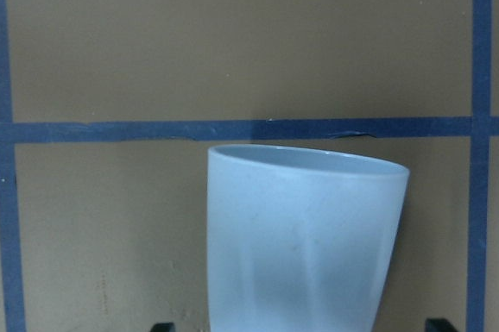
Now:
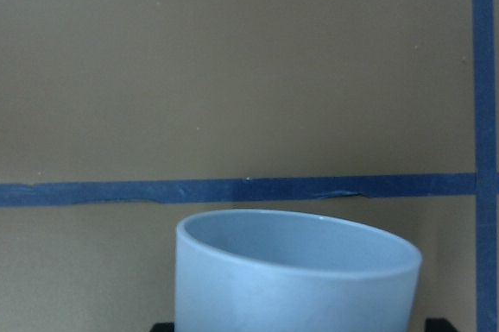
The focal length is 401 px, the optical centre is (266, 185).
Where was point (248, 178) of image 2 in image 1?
[270, 119]
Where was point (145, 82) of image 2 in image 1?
[182, 34]
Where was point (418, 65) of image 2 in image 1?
[422, 19]
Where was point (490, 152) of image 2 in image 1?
[485, 98]
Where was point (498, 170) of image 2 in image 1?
[491, 114]
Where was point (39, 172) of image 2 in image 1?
[92, 113]
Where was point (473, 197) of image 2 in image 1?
[468, 138]
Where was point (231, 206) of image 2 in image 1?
[256, 144]
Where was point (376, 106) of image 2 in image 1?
[384, 56]
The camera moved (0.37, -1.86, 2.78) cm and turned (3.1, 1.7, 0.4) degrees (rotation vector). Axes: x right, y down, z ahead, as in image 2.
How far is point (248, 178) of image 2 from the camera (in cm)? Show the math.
Match in image 1: (270, 119)
Lens distortion: small
Corrected for the turn = (270, 119) rotated by (-3.1, -1.7, -0.4) degrees = (258, 141)
Parallax in y = 141 − 178 = -37 px
Pixels from centre = 141 − 185 = -44 px
Depth = (focal length × move down − pixels from centre × move ahead) ÷ parallax = (401 × (-1.86) − (-44) × 2.78) ÷ (-37) = (-745.86 − (-122.32)) ÷ (-37) = -623.54 ÷ (-37) = 16.9 cm
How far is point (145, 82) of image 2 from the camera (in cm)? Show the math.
Match in image 1: (182, 34)
Lens distortion: small
Corrected for the turn = (182, 34) rotated by (-3.1, -1.7, -0.4) degrees = (170, 58)
Parallax in x = 170 − 145 = 25 px
Pixels from centre = 170 − 266 = -96 px
Depth = (focal length × move right − pixels from centre × move ahead) ÷ parallax = (401 × 0.37 − (-96) × 2.78) ÷ 25 = (148.37 − (-266.88)) ÷ 25 = 415.25 ÷ 25 = 16.6 cm
